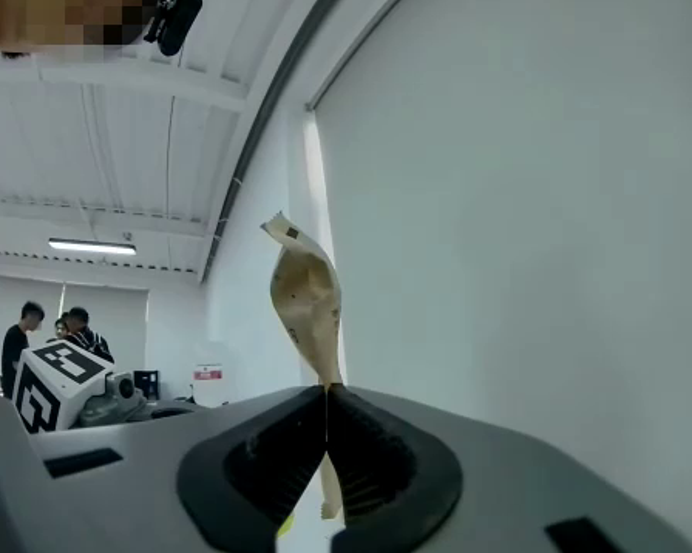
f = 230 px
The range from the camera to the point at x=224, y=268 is 2.11 m.
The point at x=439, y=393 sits 0.50 m from the camera.
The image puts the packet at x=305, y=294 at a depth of 0.09 m.
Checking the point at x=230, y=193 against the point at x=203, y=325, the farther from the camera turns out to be the point at x=203, y=325.
